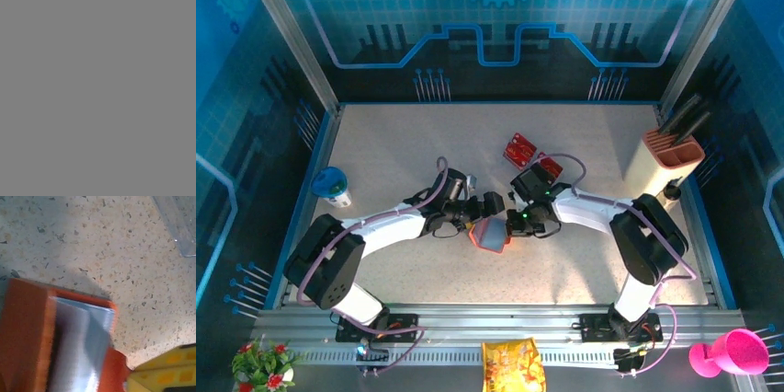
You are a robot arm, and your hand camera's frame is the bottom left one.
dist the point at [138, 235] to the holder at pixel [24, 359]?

approximately 12.0 cm

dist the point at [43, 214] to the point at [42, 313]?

approximately 7.0 cm

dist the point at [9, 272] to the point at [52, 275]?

approximately 2.3 cm

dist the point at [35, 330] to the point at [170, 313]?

approximately 14.8 cm

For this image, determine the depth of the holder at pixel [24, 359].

approximately 10.1 cm

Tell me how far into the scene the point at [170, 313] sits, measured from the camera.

approximately 22.1 cm

